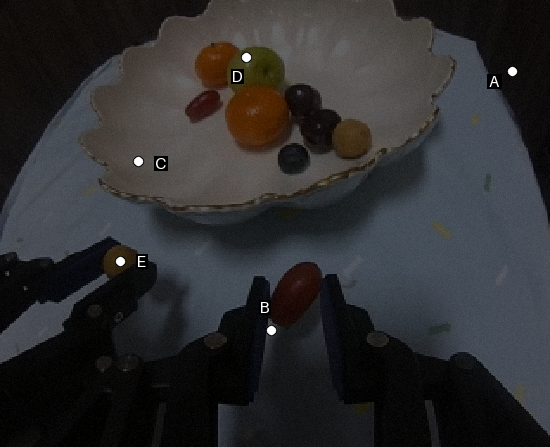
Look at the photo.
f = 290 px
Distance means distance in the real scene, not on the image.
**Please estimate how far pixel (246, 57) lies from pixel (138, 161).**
Around 119 mm.

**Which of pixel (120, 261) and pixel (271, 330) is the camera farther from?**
Probably pixel (271, 330).

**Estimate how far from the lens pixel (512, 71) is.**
Close to 403 mm.

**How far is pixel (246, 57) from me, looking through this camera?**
209 mm.

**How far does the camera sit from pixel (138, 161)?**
About 207 mm.

